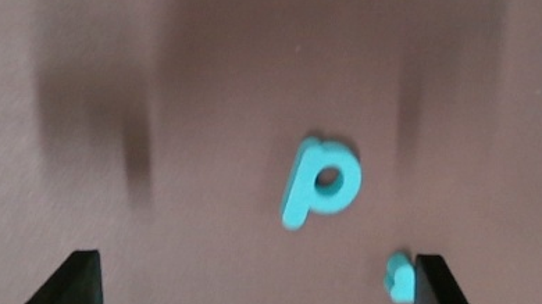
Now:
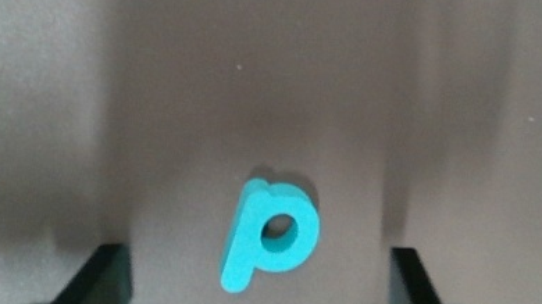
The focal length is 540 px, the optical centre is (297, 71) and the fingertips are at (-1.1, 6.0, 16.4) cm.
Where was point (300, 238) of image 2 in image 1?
[345, 186]
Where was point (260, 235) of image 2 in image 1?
[314, 182]
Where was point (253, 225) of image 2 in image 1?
[308, 174]
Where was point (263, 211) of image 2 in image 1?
[316, 163]
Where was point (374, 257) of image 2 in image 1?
[403, 203]
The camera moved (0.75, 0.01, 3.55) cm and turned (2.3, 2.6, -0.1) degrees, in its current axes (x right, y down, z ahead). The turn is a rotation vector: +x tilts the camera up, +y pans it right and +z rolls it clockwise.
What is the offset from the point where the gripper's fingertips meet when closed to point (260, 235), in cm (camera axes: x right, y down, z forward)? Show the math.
Same point in image 1: (314, 182)
Lens distortion: small
Without the rotation = (314, 182) rotated by (-2.3, -2.6, 0.1) degrees = (289, 205)
Shift in y = 205 - 235 = -30 px
Pixels from centre = 205 - 71 = 134 px
Depth = (focal length * move down - pixels from centre * move ahead) / shift = (540 * 0.01 - 134 * 3.55) / (-30) = (5.4 - 475.7) / (-30) = -470.3 / (-30) = 15.7 cm
Right of the camera = (x - centre x) * depth / focal length = (260 - 297) * 15.7 / 540 = -1.1 cm
Down from the camera = (y - centre y) * depth / focal length = (235 - 71) * 15.7 / 540 = 4.8 cm
Offset = (right, down, depth) - fingertips = (-1.1, 4.8, 15.7) - (-1.1, 6.0, 16.4) = (0.0, -1.2, -0.7) cm
Between the fingers? maybe
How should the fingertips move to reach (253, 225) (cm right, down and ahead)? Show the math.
Same point in image 1: (308, 174)
Lens distortion: small
Without the rotation = (308, 174) rotated by (-2.3, -2.6, 0.1) degrees = (283, 197)
Shift in x = 283 - 253 = 30 px
Pixels from centre = 283 - 297 = -14 px
Depth = (focal length * move right - pixels from centre * move ahead) / shift = (540 * 0.75 - (-14) * 3.55) / 30 = (405 - (-49.7)) / 30 = 454.7 / 30 = 15.2 cm
Right of the camera = (x - centre x) * depth / focal length = (253 - 297) * 15.2 / 540 = -1.2 cm
Down from the camera = (y - centre y) * depth / focal length = (225 - 71) * 15.2 / 540 = 4.3 cm
Offset = (right, down, depth) - fingertips = (-1.2, 4.3, 15.2) - (-1.1, 6.0, 16.4) = (-0.1, -1.7, -1.2) cm
Between the fingers? maybe
